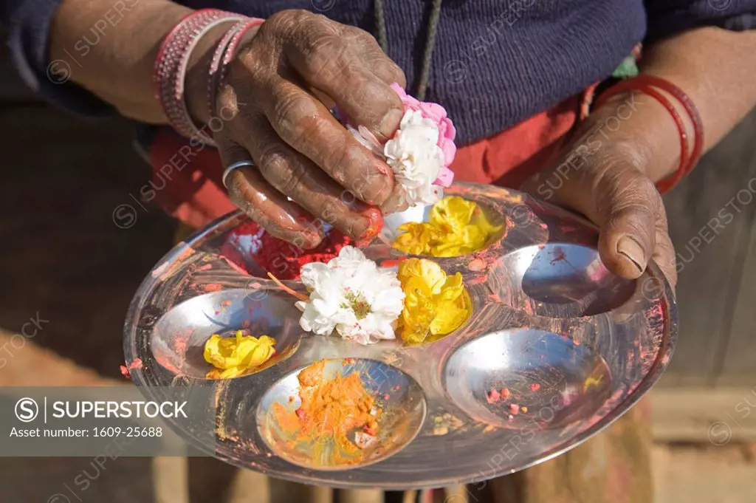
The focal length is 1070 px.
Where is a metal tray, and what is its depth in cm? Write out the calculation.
Pixel: (434, 384)
Edges: (128, 362), (672, 343)
Size in pixels = √((672 − 128)² + (362 − 343)²) = 544 px
True size ≈ 24.3 cm
Distance from the camera = focal length × true size ÷ size in pixels = 1070 × 24.3 ÷ 544 = 47.8 cm
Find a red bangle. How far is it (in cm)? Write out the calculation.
Pixel: (179, 65)
Edges: (174, 128), (195, 10)
Size in pixels = √((195 − 174)² + (128 − 10)²) = 120 px
True size ≈ 5.8 cm
Distance from the camera = focal length × true size ÷ size in pixels = 1070 × 5.8 ÷ 120 = 51.7 cm
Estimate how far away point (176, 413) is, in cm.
43.8
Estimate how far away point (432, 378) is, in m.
0.46
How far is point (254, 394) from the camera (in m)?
0.46
